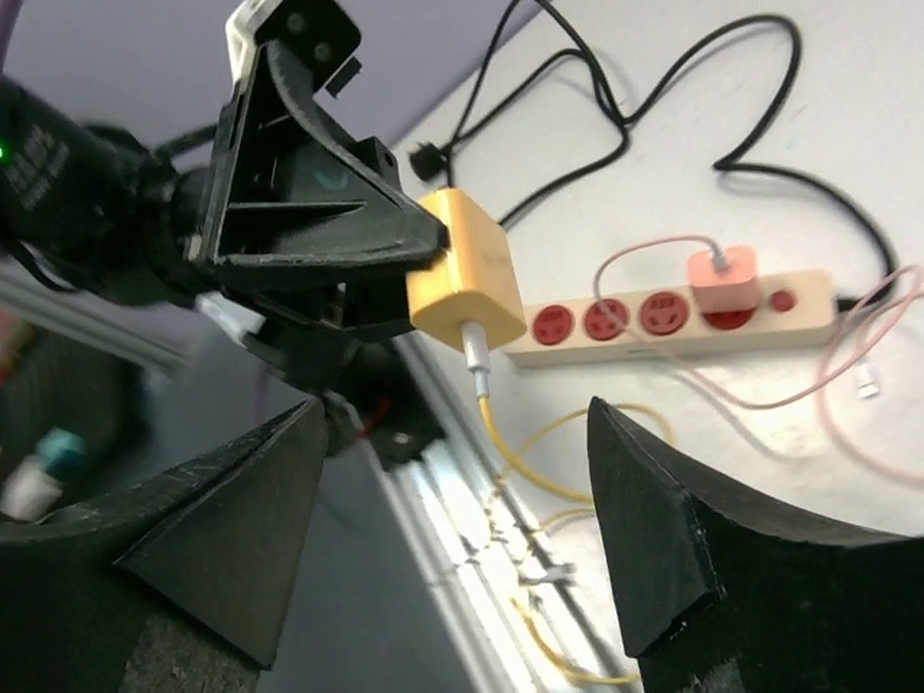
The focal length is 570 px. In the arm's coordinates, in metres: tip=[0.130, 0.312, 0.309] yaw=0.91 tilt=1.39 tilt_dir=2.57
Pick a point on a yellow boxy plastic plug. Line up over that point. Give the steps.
Yellow boxy plastic plug: at (469, 288)
Spot straight below the gripper: (670, 559)
Gap right in the picture: about 0.001 m
Gap up in the picture: about 0.043 m
Picture right, in the arm's axes = (cos(yaw), sin(yaw)) = (cos(0.91), sin(0.91)) = (0.614, 0.790)
Picture up, in the arm's axes = (-sin(yaw), cos(yaw)) = (-0.790, 0.614)
Move = gap right * picture right + gap up * picture up = 0.001 * (0.614, 0.790) + 0.043 * (-0.790, 0.614) = (-0.033, 0.027) m
Target = tip + move = (0.130, 0.312) + (-0.033, 0.027) = (0.097, 0.339) m
Length of the move = sqrt((-0.033)^2 + 0.027^2) = 0.043 m
Already lined up (within 0.02 m)? 0.043 >= 0.02, so no
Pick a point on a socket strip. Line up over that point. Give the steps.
Socket strip: at (797, 314)
Spot straight below the gripper: (670, 559)
Gap right in the picture: about 0.112 m
Gap up in the picture: about 0.147 m
Picture right, in the arm's axes = (cos(yaw), sin(yaw)) = (cos(0.91), sin(0.91)) = (0.614, 0.790)
Picture up, in the arm's axes = (-sin(yaw), cos(yaw)) = (-0.790, 0.614)
Move = gap right * picture right + gap up * picture up = 0.112 * (0.614, 0.790) + 0.147 * (-0.790, 0.614) = (-0.047, 0.179) m
Target = tip + move = (0.130, 0.312) + (-0.047, 0.179) = (0.083, 0.491) m
Length of the move = sqrt((-0.047)^2 + 0.179^2) = 0.185 m
Already lined up (within 0.02 m)? 0.185 >= 0.02, so no
